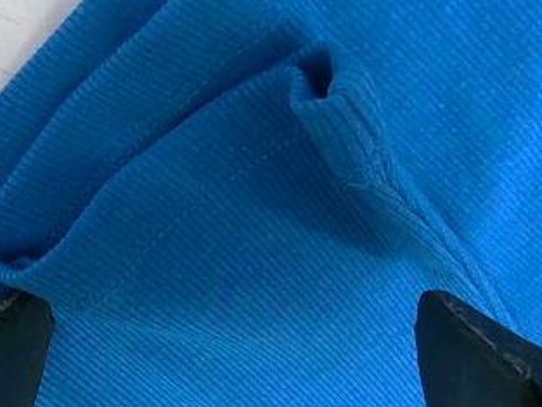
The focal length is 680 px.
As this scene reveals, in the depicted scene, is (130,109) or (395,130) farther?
(395,130)

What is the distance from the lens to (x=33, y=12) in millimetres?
121

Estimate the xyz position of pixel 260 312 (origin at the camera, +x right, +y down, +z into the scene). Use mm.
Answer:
(-2, 25, 157)

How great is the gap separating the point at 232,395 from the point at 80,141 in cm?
7.9

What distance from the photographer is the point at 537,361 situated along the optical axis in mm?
99

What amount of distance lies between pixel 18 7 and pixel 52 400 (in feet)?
0.284

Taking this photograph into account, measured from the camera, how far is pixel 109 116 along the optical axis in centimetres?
12.7

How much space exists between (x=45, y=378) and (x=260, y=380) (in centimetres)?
5.3

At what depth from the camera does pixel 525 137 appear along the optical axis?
15.9 centimetres

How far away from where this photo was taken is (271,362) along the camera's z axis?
0.168m

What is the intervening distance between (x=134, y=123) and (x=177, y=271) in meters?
0.034

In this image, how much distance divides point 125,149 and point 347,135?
43 mm

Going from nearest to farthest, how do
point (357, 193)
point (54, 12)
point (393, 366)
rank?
point (54, 12) → point (357, 193) → point (393, 366)

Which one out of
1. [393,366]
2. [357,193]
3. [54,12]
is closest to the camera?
[54,12]

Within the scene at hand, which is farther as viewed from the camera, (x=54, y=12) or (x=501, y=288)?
(x=501, y=288)

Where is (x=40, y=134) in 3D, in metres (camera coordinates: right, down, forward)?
(-0.043, -0.013, 0.126)

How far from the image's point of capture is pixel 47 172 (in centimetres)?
12.9

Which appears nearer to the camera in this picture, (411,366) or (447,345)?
(447,345)

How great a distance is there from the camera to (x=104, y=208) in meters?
0.134

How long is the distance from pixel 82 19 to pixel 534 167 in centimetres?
10.8

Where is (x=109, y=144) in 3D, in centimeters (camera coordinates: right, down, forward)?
(-3.1, -1.1, 13.1)

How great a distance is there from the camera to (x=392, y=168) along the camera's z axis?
14.8cm

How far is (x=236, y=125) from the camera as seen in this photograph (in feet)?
0.444
